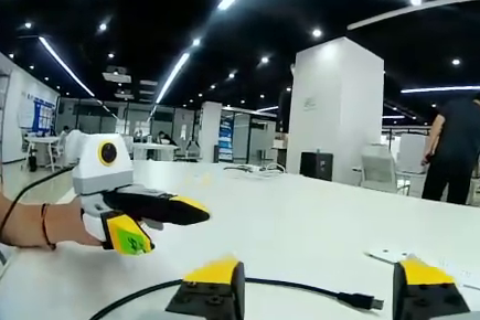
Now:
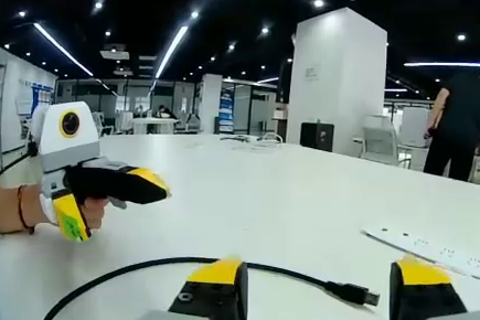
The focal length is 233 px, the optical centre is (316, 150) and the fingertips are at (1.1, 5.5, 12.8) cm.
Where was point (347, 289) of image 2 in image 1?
[355, 297]
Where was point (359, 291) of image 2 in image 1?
[366, 299]
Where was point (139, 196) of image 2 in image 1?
[181, 219]
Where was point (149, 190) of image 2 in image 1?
[192, 213]
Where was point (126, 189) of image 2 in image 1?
[167, 212]
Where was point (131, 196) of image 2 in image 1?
[173, 219]
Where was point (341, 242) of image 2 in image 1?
[346, 261]
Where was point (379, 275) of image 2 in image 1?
[380, 287]
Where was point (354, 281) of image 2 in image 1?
[361, 291]
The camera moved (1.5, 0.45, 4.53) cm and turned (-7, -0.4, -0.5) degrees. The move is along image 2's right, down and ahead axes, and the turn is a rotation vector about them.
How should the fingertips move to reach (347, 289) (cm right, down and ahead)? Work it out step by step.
In image 1: (355, 297)
Lens distortion: too large to triangulate
Estimated depth ≈ 18.6 cm
Right of the camera ≈ 2.9 cm
Down from the camera ≈ 12.9 cm
From the fingertips = (right, down, depth) - fingertips = (2.9, 12.9, 18.6) - (1.1, 5.5, 12.8) = (1.8, 7.4, 5.8) cm
Between the fingers? no
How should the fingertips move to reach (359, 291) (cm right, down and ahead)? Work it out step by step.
In image 1: (366, 299)
Lens distortion: too large to triangulate
Estimated depth ≈ 17.9 cm
Right of the camera ≈ 3.9 cm
Down from the camera ≈ 12.7 cm
From the fingertips = (right, down, depth) - fingertips = (3.9, 12.7, 17.9) - (1.1, 5.5, 12.8) = (2.8, 7.2, 5.1) cm
Between the fingers? no
